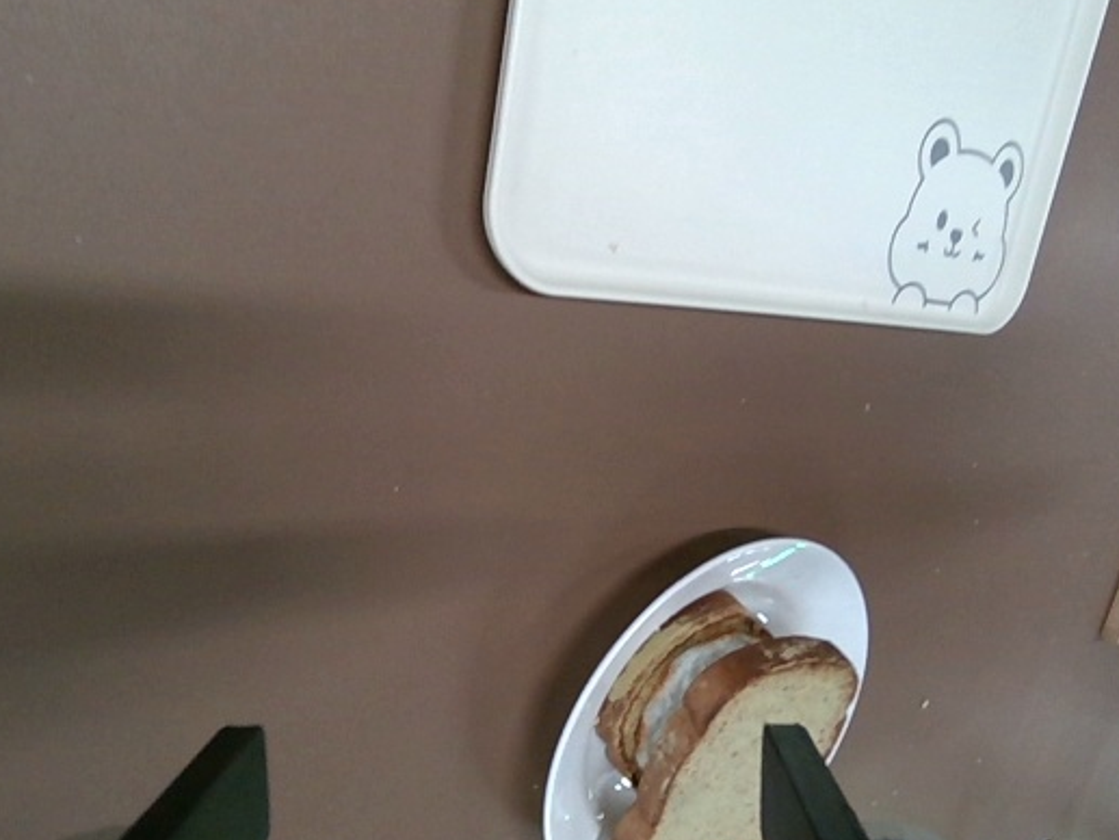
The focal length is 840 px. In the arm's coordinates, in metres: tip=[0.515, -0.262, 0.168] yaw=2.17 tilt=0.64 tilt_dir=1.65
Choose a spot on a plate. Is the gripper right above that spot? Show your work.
Plate: at (585, 806)
Going straight down, the gripper lands at: (280, 453)
Error right in the picture ≈ 0.115 m
Error up in the picture ≈ -0.218 m
Picture right, in the arm's axes = (cos(yaw), sin(yaw)) = (cos(2.17), sin(2.17)) = (-0.564, 0.826)
Picture up, in the arm's axes = (-sin(yaw), cos(yaw)) = (-0.826, -0.564)
Move = error right × picture right + error up × picture up = 0.115 × (-0.564, 0.826) + (-0.218) × (-0.826, -0.564) = (0.115, 0.218) m
New position = tip + move = (0.515, -0.262) + (0.115, 0.218) = (0.630, -0.044) m
Distance to move = √(0.115² + 0.218²) = 0.246 m
Lined up (within 0.02 m)? 0.246 ≥ 0.02, so no
